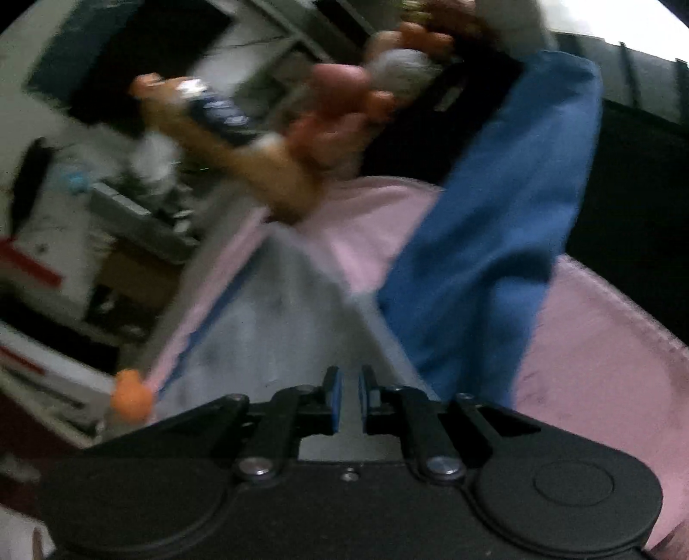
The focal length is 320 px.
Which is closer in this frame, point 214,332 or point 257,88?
point 214,332

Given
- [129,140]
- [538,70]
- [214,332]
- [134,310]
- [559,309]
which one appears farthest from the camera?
[134,310]

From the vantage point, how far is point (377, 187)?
32.1cm

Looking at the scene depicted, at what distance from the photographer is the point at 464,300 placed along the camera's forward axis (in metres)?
0.19

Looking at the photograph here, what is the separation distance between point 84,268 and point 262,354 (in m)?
2.65

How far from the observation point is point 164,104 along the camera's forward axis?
25.6 cm

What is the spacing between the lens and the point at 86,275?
196.5 centimetres

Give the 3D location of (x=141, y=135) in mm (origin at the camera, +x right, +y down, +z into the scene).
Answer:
(-1465, -1133, 1650)

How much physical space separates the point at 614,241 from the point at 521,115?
148 millimetres

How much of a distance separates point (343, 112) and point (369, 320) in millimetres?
256

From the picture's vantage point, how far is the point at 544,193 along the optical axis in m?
0.18

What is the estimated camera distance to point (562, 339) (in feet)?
0.50

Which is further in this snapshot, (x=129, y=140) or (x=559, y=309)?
(x=129, y=140)

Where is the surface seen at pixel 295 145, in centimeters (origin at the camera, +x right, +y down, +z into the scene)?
(-7.1, -19.3, 37.0)

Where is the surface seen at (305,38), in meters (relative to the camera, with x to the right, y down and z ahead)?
(-0.294, -1.654, 1.526)

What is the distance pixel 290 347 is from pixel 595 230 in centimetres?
27.6

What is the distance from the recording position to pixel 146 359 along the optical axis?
207.2 centimetres

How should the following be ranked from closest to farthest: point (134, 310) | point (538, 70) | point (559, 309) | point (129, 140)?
point (559, 309) → point (538, 70) → point (129, 140) → point (134, 310)

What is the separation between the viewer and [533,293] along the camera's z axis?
6.38 inches

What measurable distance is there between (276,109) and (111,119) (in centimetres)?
120.8

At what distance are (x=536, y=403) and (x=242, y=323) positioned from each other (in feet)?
1.09

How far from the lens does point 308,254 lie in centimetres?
33.0
